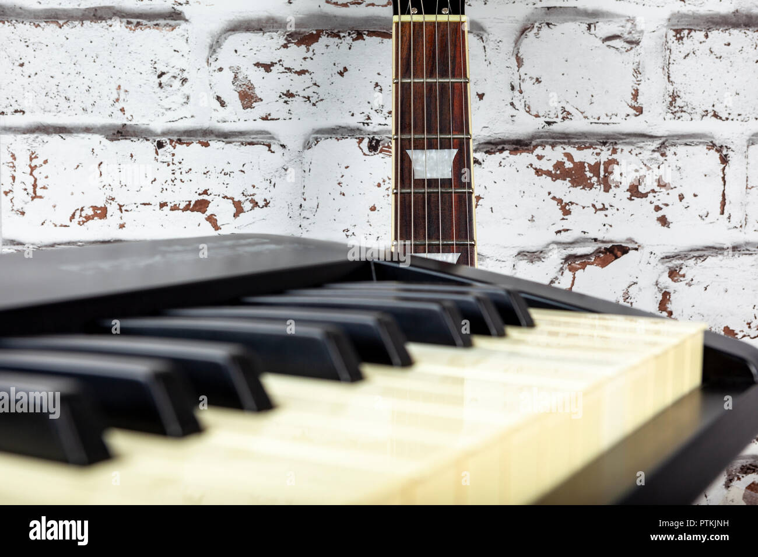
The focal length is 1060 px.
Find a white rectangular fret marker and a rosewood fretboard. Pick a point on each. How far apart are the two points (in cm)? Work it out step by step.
White rectangular fret marker: at (432, 163), depth ≈ 59.7 cm
Rosewood fretboard: at (431, 136), depth ≈ 59.8 cm
Offset in the image plane ≈ 1.5 cm
Depth offset = 59.8 - 59.7 = 0.1 cm
Distance = √(offset in the image plane² + depth offset²) = √(1.5² + 0.1²) = 1.5 cm
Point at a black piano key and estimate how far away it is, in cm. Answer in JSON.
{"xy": [262, 342], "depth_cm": 35.5}
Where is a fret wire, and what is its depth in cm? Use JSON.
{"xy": [438, 80], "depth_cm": 61.1}
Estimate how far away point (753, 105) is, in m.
0.69
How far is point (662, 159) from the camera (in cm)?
68.6
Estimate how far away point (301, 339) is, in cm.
35.0
